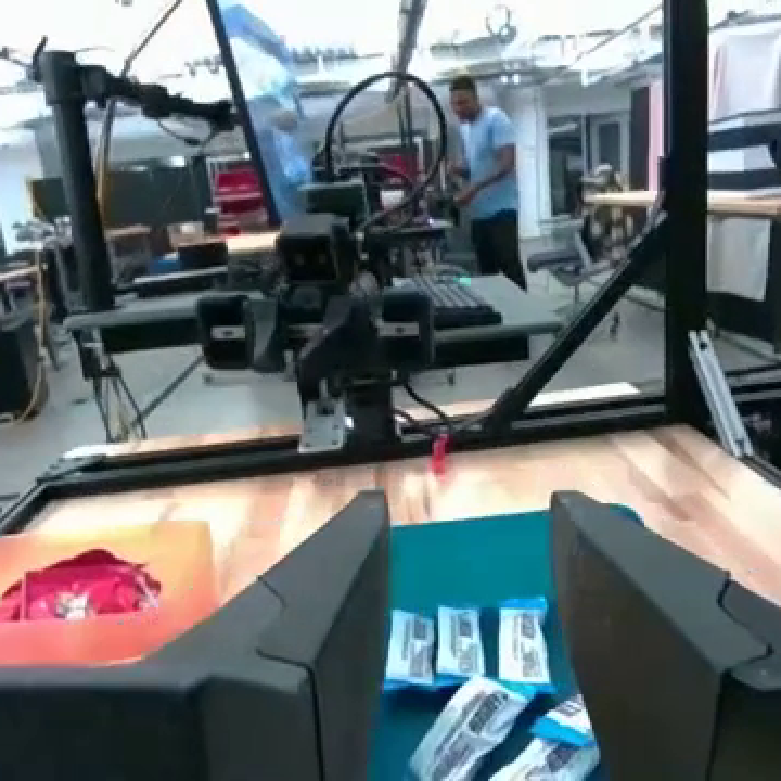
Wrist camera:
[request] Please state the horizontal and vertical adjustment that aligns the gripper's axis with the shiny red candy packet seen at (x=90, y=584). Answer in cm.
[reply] left by 22.4 centimeters / down by 22.2 centimeters
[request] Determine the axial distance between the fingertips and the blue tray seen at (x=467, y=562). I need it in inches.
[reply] 12.8 inches
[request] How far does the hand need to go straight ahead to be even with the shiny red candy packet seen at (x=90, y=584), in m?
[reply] 0.300 meters
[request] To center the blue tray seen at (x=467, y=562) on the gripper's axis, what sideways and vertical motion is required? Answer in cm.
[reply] right by 3.0 centimeters / down by 22.0 centimeters
